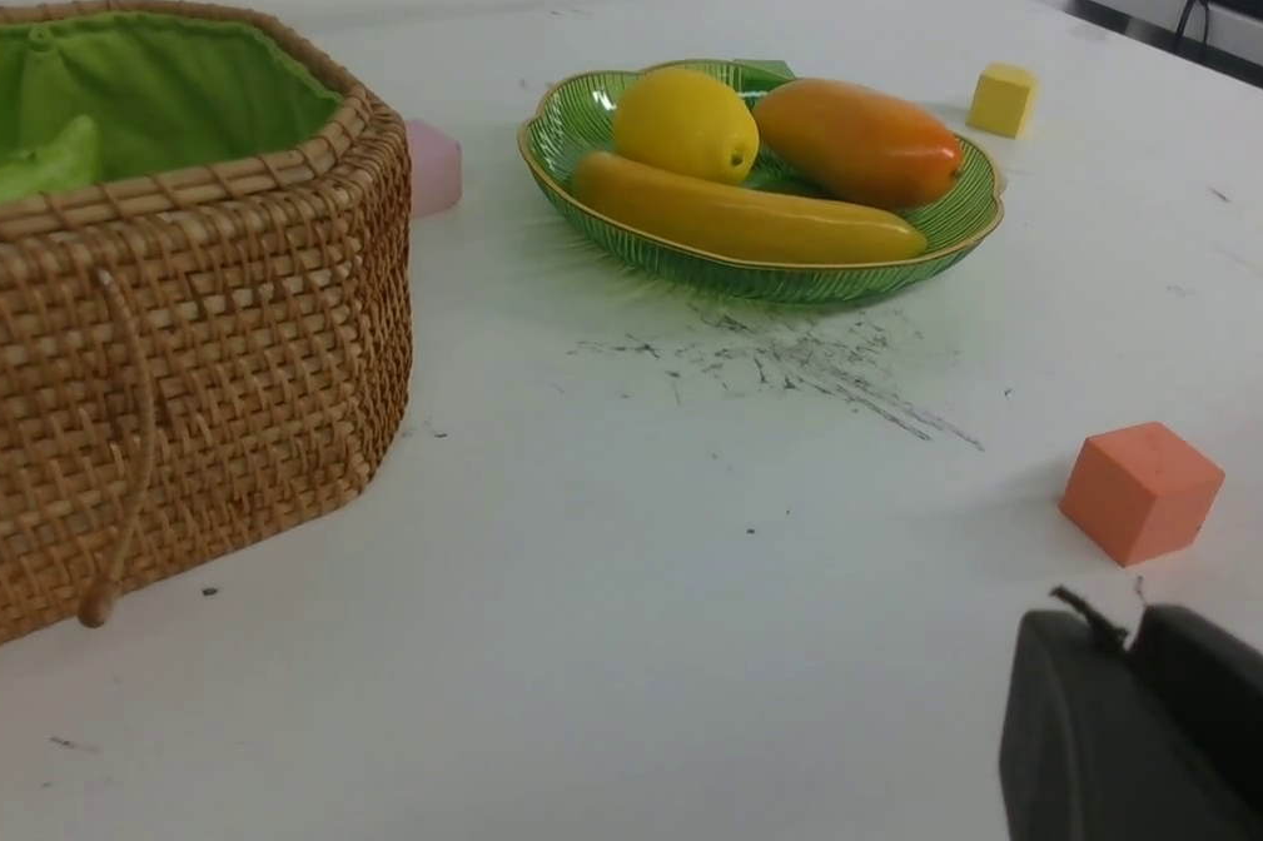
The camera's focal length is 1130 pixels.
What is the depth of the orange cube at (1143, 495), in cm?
41.6
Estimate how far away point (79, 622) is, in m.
0.33
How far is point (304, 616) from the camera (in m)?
0.35
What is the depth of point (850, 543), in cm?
41.8
